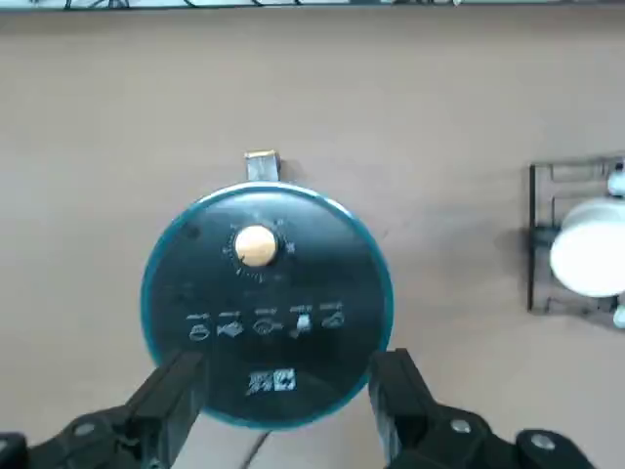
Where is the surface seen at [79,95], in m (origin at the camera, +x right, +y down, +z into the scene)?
(-0.347, -0.211, 0.551)

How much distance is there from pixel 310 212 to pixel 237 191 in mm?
61

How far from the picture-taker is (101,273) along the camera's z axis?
0.571m

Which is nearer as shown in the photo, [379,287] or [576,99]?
[379,287]

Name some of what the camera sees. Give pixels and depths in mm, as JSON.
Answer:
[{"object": "knob", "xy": [256, 245], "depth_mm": 286}]

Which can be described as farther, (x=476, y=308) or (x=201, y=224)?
(x=476, y=308)

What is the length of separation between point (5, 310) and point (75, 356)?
12.7cm

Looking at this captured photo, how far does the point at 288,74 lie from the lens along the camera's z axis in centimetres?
55.0

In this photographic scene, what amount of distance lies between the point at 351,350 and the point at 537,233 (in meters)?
0.344

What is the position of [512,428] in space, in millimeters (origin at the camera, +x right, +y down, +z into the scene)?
(312, 301, 593)

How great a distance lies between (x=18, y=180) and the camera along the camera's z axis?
56.0cm

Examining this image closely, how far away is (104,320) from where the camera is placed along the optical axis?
22.69 inches

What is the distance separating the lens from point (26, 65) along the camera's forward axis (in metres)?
0.547

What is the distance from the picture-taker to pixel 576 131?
1.831ft

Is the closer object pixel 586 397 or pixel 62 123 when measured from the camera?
pixel 62 123

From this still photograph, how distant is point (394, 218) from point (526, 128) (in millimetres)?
238

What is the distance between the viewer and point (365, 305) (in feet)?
1.028

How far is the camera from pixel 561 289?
0.574 meters
